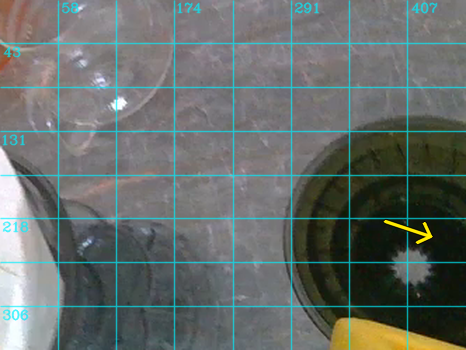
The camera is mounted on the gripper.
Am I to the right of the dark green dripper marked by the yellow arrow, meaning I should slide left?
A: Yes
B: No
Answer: B
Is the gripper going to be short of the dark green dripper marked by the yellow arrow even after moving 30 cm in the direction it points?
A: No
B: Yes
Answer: A
